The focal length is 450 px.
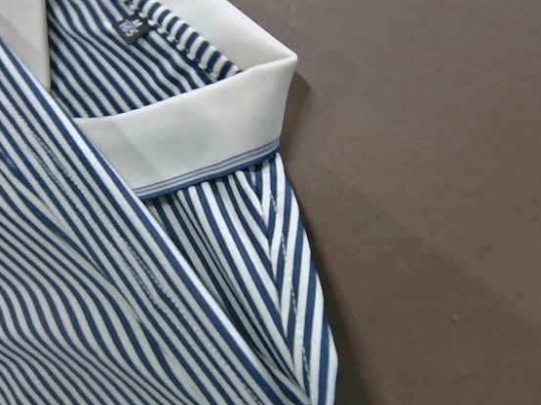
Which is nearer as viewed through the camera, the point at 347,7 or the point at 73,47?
the point at 347,7

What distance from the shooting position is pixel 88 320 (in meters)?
0.191

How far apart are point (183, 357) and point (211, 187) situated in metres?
0.069

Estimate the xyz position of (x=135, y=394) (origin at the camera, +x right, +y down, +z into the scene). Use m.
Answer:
(-0.057, 0.081, 0.195)

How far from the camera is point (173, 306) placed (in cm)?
17.9

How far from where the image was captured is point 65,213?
185 mm

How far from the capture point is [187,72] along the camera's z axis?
20.1 centimetres

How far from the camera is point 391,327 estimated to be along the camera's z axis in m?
0.186

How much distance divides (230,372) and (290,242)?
55 millimetres

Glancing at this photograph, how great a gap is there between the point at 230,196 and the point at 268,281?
0.039m

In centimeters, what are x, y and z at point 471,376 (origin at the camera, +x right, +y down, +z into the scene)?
(8.0, 6.9, 17.9)

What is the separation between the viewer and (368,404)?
0.188 m

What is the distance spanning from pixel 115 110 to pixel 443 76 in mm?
144

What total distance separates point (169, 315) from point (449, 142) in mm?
133

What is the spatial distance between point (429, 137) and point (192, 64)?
4.22 inches

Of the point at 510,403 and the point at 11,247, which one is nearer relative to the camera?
the point at 510,403

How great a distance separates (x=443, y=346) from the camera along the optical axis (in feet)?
0.595

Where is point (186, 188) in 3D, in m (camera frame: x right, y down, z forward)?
(-0.036, -0.006, 0.194)

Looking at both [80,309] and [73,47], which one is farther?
[73,47]

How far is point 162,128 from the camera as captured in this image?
0.627 feet

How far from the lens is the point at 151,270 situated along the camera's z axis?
17.9cm
